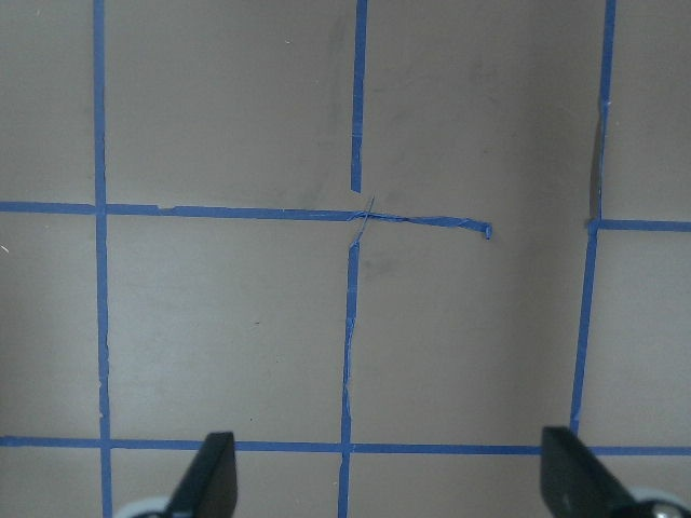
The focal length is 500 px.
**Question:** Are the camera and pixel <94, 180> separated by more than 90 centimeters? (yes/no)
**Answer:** No

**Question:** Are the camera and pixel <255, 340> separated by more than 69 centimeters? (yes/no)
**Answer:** No

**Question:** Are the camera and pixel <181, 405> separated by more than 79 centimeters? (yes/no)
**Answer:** No

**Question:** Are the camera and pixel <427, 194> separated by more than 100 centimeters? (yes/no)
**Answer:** No

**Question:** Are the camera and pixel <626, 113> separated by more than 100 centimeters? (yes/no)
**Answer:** No

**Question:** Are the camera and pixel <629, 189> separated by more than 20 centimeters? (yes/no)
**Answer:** Yes

